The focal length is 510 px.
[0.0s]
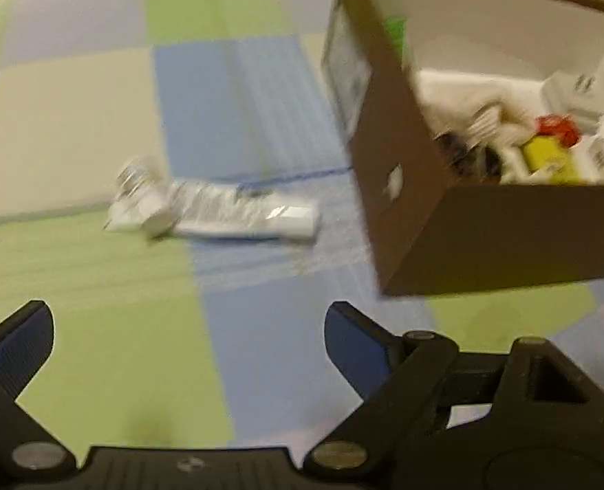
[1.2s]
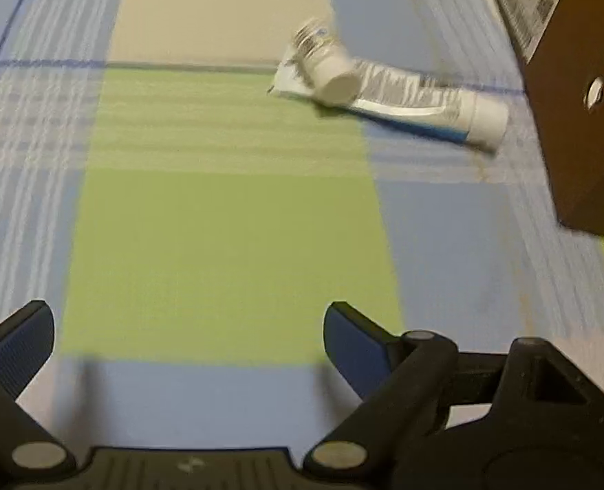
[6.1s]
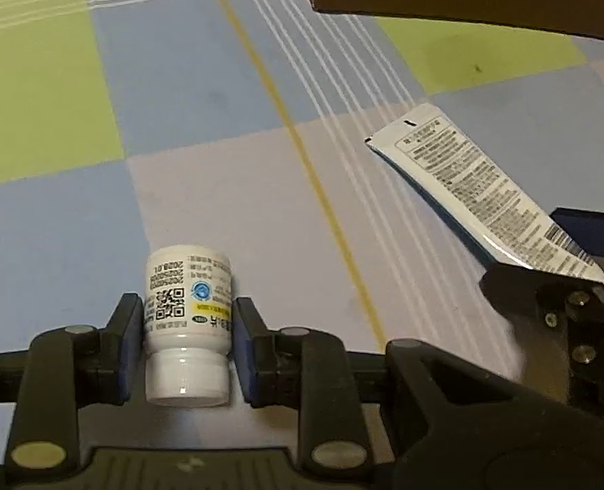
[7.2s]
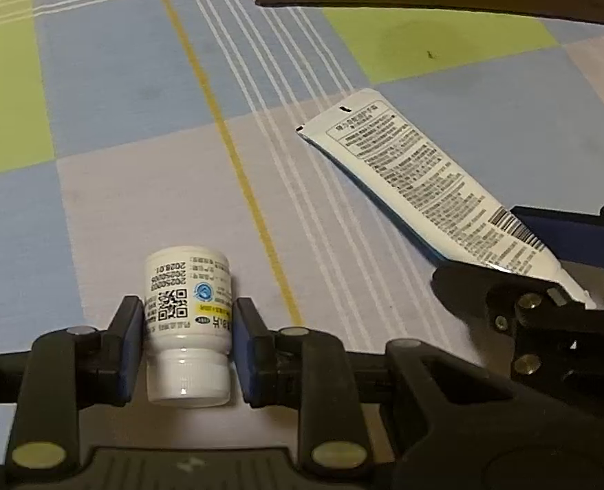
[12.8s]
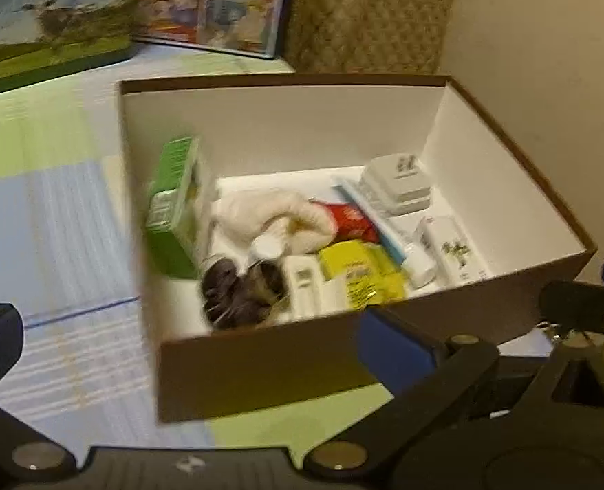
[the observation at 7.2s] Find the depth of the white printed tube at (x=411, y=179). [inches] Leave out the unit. 8.1
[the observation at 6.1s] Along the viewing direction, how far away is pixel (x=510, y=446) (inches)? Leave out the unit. 2.6
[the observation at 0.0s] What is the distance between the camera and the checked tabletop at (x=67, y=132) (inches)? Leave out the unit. 14.3
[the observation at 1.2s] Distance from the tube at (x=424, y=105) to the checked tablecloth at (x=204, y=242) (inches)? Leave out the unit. 5.8
